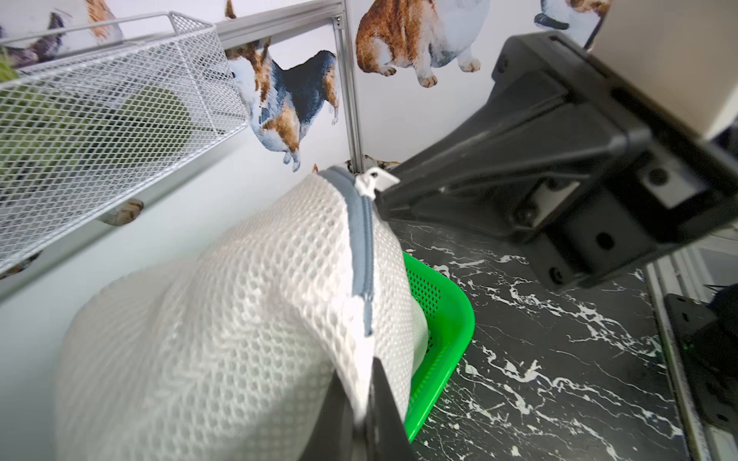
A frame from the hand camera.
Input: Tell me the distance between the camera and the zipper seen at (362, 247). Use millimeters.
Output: The camera is 93 mm from the zipper seen at (362, 247).
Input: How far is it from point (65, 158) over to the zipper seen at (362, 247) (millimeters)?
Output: Roughly 283 mm in a straight line.
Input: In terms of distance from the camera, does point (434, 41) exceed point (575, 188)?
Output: Yes
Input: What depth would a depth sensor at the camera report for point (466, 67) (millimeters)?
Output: 588 mm.
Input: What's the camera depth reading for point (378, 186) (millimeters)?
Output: Maybe 106 mm.
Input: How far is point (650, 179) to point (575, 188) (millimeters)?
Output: Estimated: 22 mm.
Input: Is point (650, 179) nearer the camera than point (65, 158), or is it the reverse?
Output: Point (650, 179) is closest.
